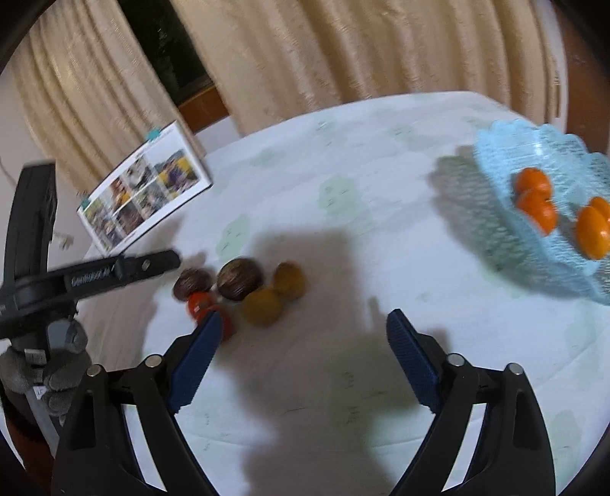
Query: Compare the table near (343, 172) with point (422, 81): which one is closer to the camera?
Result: table near (343, 172)
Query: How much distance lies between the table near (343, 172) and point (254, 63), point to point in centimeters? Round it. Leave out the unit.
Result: 51
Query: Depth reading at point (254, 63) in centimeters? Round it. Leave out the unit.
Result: 48
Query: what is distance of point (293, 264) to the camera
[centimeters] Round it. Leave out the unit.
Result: 17
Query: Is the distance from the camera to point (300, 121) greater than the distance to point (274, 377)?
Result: Yep
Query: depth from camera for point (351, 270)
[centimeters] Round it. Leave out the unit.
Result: 17
